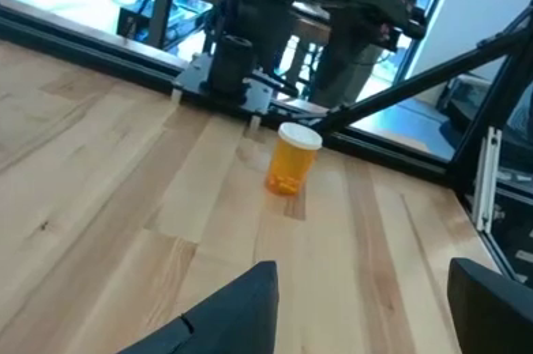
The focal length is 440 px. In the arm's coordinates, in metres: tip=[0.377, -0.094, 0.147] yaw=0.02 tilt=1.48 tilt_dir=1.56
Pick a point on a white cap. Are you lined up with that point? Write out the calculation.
White cap: at (295, 132)
Spot straight below the gripper: below the picture
Error right in the picture ~ -0.013 m
Error up in the picture ~ 0.343 m
Picture right, in the arm's axes = (cos(yaw), sin(yaw)) = (cos(0.02), sin(0.02)) = (1.000, 0.020)
Picture up, in the arm's axes = (-sin(yaw), cos(yaw)) = (-0.020, 1.000)
Move = error right * picture right + error up * picture up = -0.013 * (1.000, 0.020) + 0.343 * (-0.020, 1.000) = (-0.020, 0.343) m
New position = tip + move = (0.377, -0.094) + (-0.020, 0.343) = (0.357, 0.249) m
Distance to move = sqrt((-0.020)**2 + 0.343**2) = 0.344 m
Lined up (within 0.02 m)? 0.344 >= 0.02, so no
